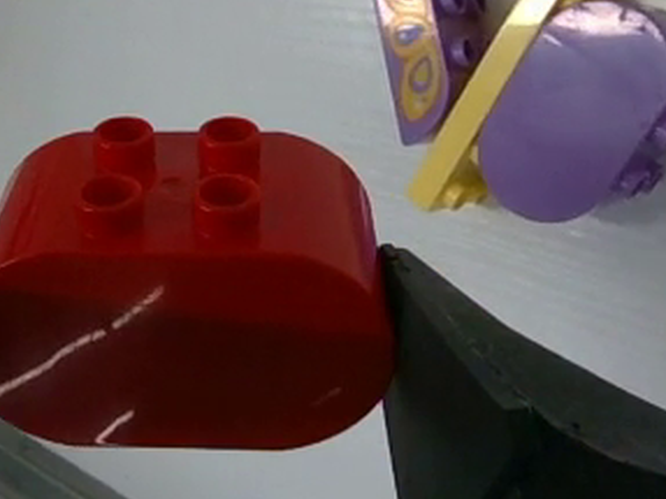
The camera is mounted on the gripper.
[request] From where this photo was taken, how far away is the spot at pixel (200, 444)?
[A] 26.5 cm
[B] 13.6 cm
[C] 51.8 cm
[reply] B
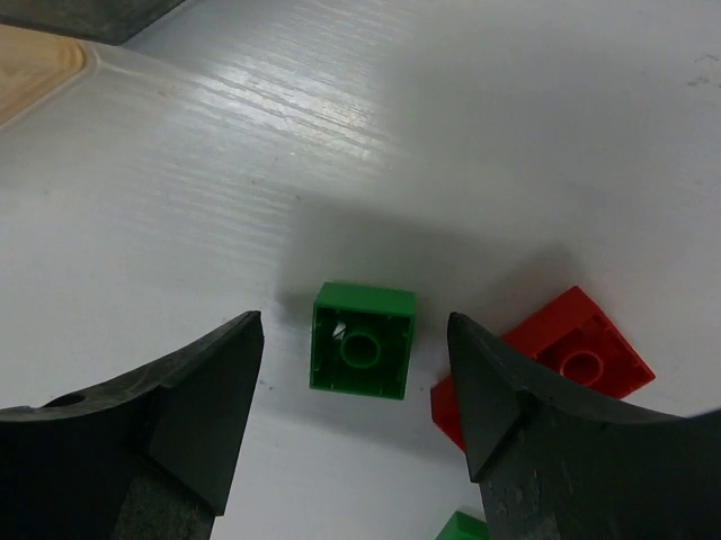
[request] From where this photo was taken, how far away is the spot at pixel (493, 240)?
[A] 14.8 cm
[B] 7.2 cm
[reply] A
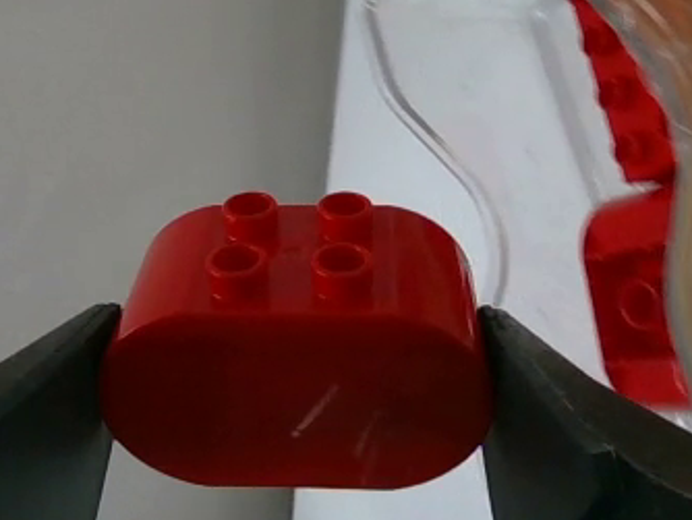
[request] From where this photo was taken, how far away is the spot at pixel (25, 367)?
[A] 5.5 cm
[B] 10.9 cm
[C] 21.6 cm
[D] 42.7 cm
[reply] B
